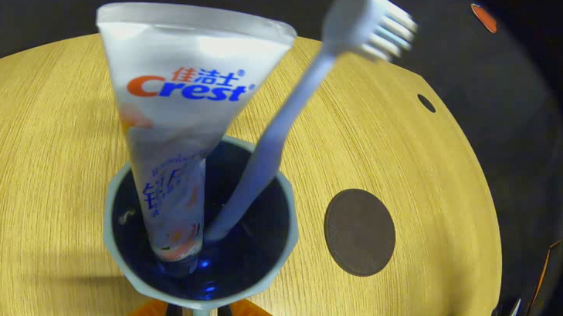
The depth of pixel (33, 90) is 20.0 centimeters.
The photo places pixel (79, 169) at a depth of 17.7 centimeters.
The distance between the lens and pixel (26, 151) is 16.0 centimeters.
